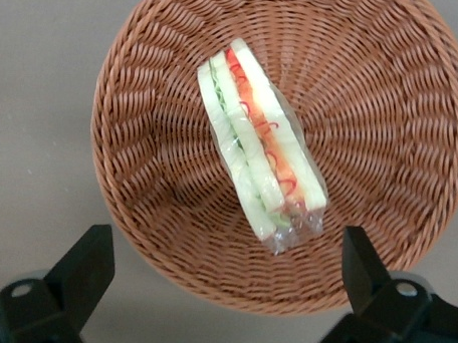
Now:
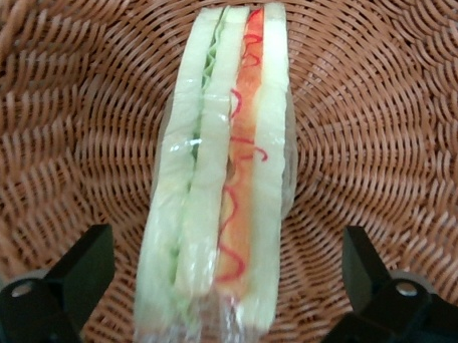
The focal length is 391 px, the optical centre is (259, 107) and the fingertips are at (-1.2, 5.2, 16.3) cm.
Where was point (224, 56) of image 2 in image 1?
[225, 87]
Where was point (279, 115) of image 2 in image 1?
[273, 99]
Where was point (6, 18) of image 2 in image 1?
[102, 108]
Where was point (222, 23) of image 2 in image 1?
[213, 69]
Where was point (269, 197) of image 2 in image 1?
[290, 142]
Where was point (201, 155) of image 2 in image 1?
[243, 144]
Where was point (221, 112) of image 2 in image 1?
[241, 117]
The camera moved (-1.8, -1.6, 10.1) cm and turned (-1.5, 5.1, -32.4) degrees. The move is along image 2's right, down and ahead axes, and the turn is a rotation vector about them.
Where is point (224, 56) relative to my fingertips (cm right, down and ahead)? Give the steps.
In image 1: (225, 87)
Lens distortion: small, but the parallax is too slight for a reliable depth
Depth ≈ 17.0 cm
Right of the camera = (x − centre x) × depth ÷ focal length = (224 − 259) × 17.0 ÷ 391 = -1.5 cm
Down from the camera = (y − centre y) × depth ÷ focal length = (56 − 107) × 17.0 ÷ 391 = -2.2 cm
From the fingertips = (right, down, depth) − fingertips = (-1.5, -2.2, 17.0) − (-1.2, 5.2, 16.3) = (-0.3, -7.4, 0.7) cm
Is that point where the fingertips would close? no
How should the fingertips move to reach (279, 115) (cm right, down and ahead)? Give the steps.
In image 1: (273, 99)
Lens distortion: small
With the camera's turn undone = (273, 99) rotated by (1.5, -5.1, 32.4) degrees = (245, 88)
Parallax in x = 245 − 279 = -34 px
Pixels from centre = 245 − 259 = -14 px
Depth = (focal length × move right − pixels from centre × move ahead) ÷ parallax = (391 × (-1.8) − (-14) × 10.1) ÷ (-34) = (-703.8 − (-141.4)) ÷ (-34) = -562.4 ÷ (-34) = 16.5 cm
Right of the camera = (x − centre x) × depth ÷ focal length = (279 − 259) × 16.5 ÷ 391 = 0.8 cm
Down from the camera = (y − centre y) × depth ÷ focal length = (115 − 107) × 16.5 ÷ 391 = 0.3 cm
From the fingertips = (right, down, depth) − fingertips = (0.8, 0.3, 16.5) − (-1.2, 5.2, 16.3) = (2.0, -4.9, 0.2) cm
Is that point where the fingertips would close? no
